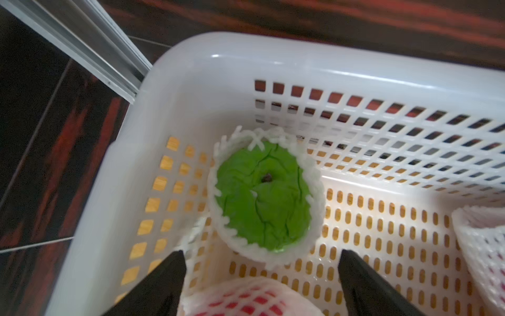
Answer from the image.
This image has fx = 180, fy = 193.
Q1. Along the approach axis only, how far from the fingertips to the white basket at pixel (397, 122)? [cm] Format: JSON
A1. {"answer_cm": 3.6}

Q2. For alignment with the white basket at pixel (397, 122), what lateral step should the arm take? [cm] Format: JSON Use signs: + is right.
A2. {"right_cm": 7.8}

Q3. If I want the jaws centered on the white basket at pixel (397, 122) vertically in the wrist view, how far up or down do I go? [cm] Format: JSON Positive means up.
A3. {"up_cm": 6.1}

